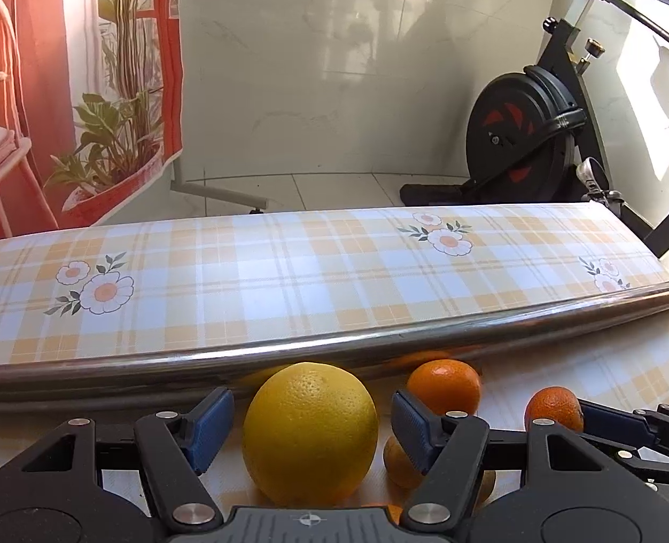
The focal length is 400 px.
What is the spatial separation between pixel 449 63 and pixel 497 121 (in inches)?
11.28

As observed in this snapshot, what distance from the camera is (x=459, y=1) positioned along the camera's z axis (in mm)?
1066

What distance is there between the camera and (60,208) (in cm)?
62.7

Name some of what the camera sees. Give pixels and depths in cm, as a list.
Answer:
- checked tablecloth [265,272]: 27.0 cm
- steel tube [319,341]: 19.2 cm
- big yellow citrus [310,435]: 13.5 cm

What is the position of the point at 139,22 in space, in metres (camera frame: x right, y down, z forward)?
(-0.401, -0.544, 0.654)

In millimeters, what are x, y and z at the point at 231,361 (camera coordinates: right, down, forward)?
(-48, 42, 178)

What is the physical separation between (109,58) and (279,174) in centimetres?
76.3

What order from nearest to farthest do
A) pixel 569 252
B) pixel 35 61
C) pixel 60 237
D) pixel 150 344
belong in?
pixel 150 344 → pixel 60 237 → pixel 569 252 → pixel 35 61

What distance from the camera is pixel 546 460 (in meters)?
0.07

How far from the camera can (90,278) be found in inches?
9.50

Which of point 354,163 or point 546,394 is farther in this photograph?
point 354,163

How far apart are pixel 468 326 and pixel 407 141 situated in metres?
1.29

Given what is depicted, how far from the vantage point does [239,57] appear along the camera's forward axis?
1.02 m

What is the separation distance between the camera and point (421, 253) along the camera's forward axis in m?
0.31

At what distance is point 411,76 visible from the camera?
122.3 centimetres

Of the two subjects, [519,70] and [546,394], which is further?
[519,70]

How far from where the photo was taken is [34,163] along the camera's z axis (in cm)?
52.7

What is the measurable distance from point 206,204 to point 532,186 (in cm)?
94.3
